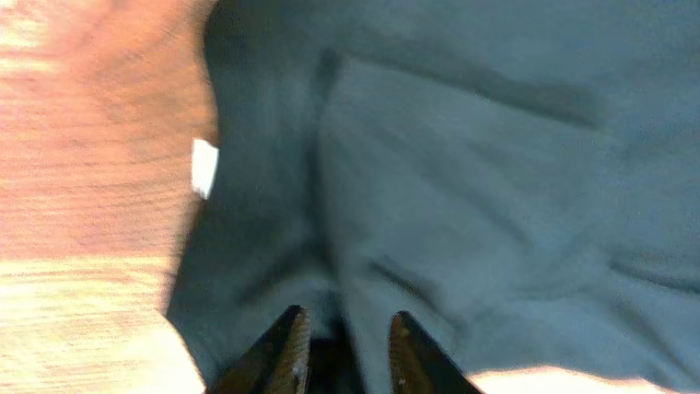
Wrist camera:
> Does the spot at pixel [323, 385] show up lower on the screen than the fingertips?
Yes.
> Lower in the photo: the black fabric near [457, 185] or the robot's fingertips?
The robot's fingertips.
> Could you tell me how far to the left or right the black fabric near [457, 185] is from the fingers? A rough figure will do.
Right 59 mm.
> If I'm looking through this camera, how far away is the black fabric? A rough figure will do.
194 mm.
